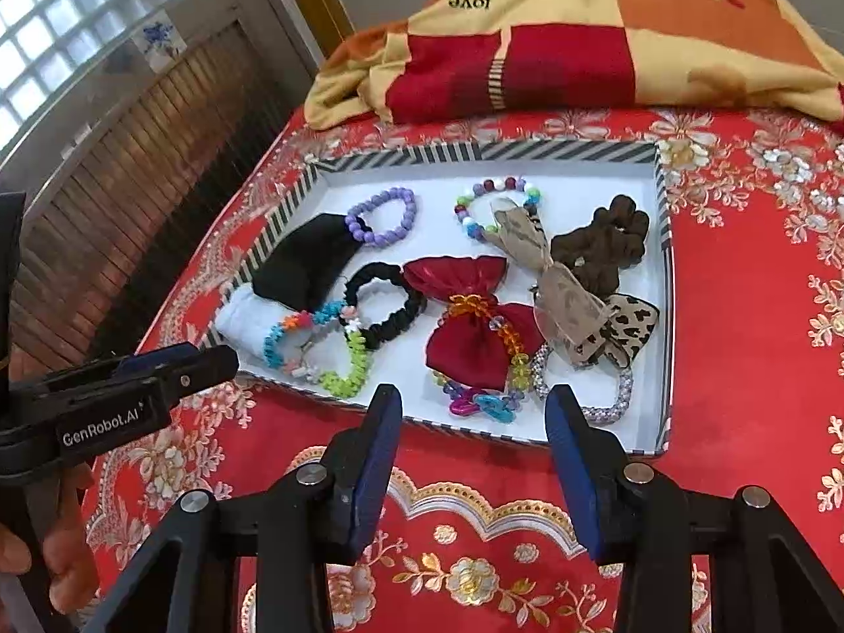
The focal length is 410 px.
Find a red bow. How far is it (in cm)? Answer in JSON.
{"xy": [464, 350], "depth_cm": 22.3}
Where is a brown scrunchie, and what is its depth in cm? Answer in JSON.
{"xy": [593, 252], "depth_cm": 24.7}
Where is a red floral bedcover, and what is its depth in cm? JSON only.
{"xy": [764, 199], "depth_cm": 25.4}
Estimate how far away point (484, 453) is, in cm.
21.3
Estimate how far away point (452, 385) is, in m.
0.233
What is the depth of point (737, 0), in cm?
31.8
